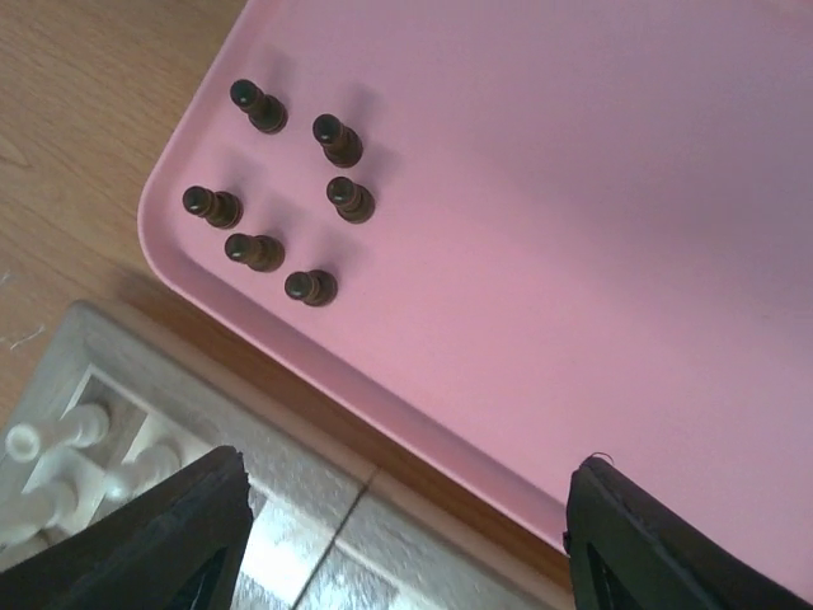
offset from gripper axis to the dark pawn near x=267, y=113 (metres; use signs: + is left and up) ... [0.060, 0.054]
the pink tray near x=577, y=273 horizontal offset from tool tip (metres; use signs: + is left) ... -0.063
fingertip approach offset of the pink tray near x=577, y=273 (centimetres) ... 10.8
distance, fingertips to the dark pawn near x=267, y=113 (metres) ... 0.164
